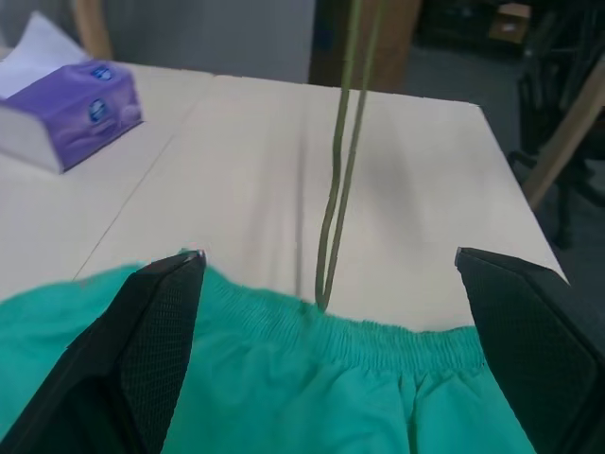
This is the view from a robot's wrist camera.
How long would a straight line from the waistband at (x=378, y=335) to the surface at (x=522, y=382) be? Measure in cm. Round it. Return JSON.
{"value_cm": 15}
Checking: how far is the surface at (x=455, y=436) from the surface at (x=354, y=348)? Measure in cm. Round it. Return JSON.
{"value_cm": 7}
Give me the depth of the waistband at (x=378, y=335). Measure in cm. Round it. Return JSON.
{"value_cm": 23}
For the log: distance between the surface at (x=238, y=406) and the surface at (x=68, y=256)? Measure in cm. Round it. Return JSON.
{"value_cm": 18}
Say the depth of the surface at (x=131, y=161). Measure in cm. Round it. Return JSON.
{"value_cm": 37}
Estimate the camera's range to the surface at (x=238, y=406). Measure in cm. Round it. Return JSON.
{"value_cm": 19}
Can you estimate how far the surface at (x=131, y=161) is from the surface at (x=340, y=328)? Measure in cm. Round it. Return JSON.
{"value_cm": 28}
